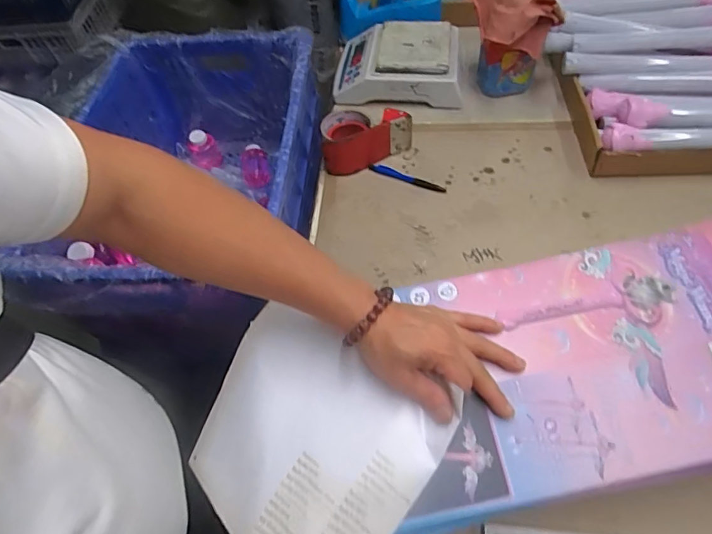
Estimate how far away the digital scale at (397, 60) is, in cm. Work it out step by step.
Edge pixels: (335, 71), (458, 71)
True size ≈ 22.3 cm
Size in pixels = 458 - 335 = 123 px
Focal length ≈ 480 px
Depth = focal length × true size / size in pixels = 480 × 22.3 / 123 = 87.0 cm
